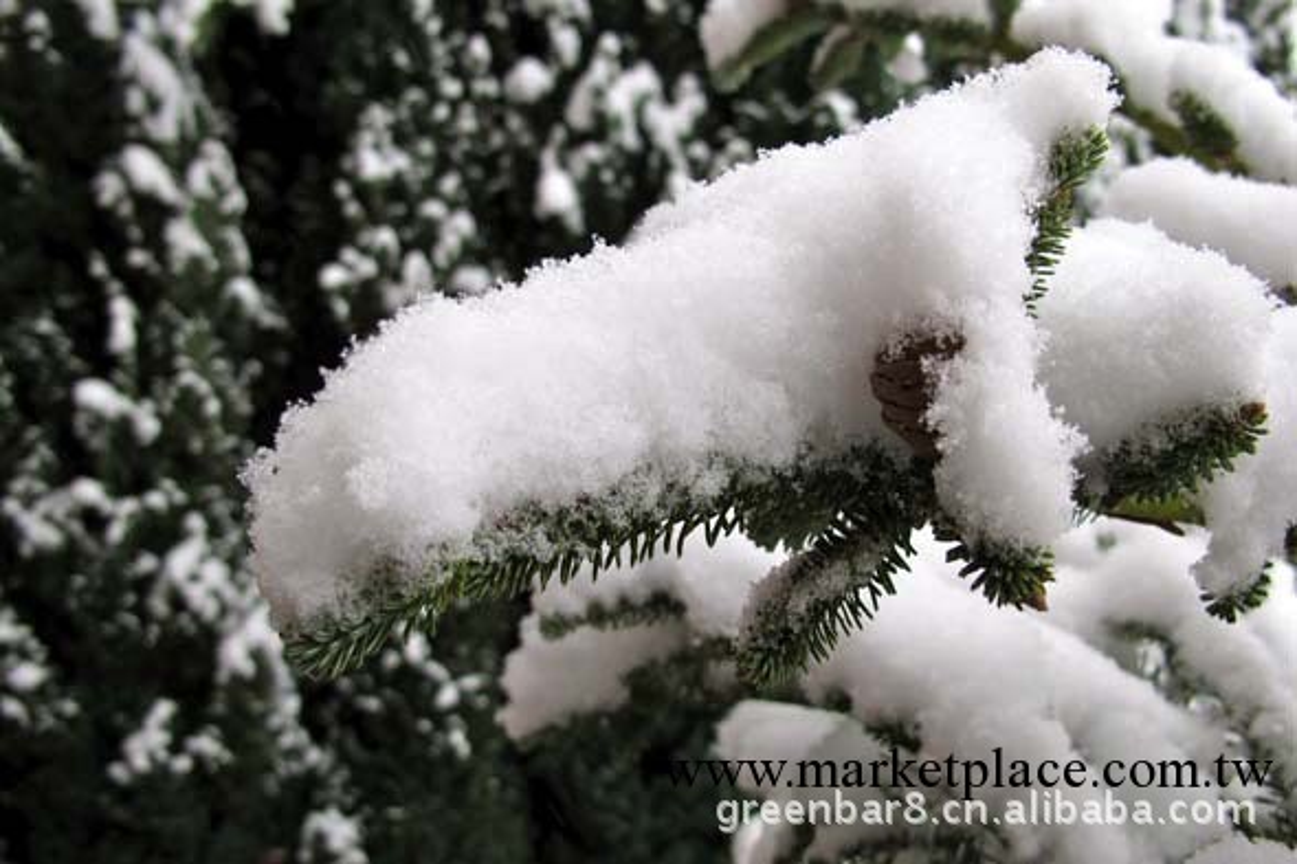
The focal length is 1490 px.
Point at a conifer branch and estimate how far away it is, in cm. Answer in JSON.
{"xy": [603, 541], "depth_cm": 54.2}
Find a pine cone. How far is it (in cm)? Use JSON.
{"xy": [911, 385], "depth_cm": 53.1}
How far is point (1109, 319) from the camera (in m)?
0.591
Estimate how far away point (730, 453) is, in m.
0.541
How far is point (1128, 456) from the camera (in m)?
0.558
